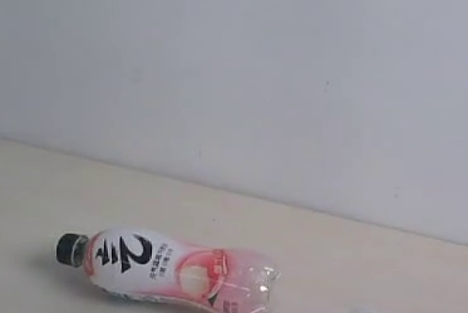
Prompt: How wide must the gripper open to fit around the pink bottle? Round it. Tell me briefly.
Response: Just about 2 inches.

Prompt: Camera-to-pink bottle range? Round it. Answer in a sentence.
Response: It's roughly 22 inches from the lens.

